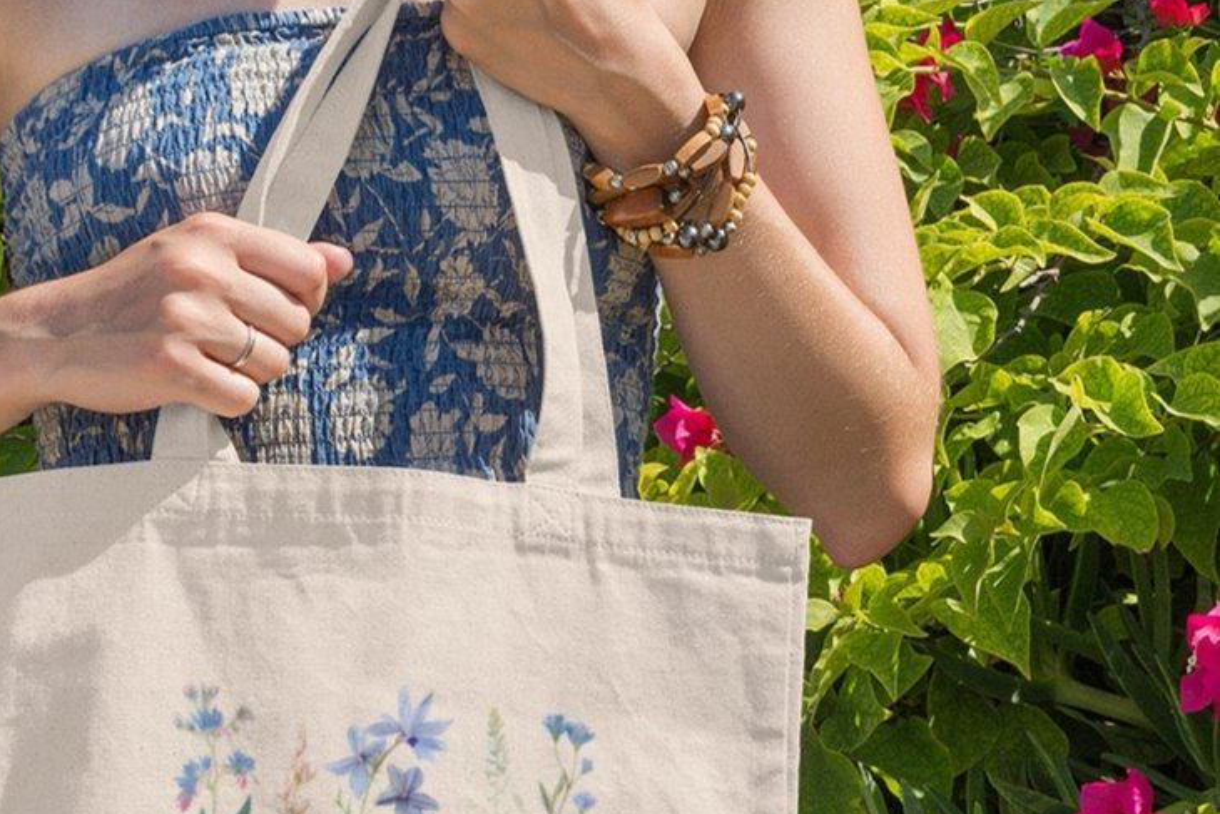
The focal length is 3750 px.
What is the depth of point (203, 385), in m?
1.43
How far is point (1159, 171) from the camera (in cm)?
217.1
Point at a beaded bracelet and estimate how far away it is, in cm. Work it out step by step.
Pixel: (684, 186)
Edge pixels: (617, 234), (751, 136)
Size in the image = sqrt((751 - 617)^2 + (234 - 136)^2) = 166 px
True size ≈ 6.6 cm
Distance from the camera = focal length * true size / size in the image = 3750 * 6.6 / 166 = 149.1 cm
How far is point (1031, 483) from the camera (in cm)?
203.1
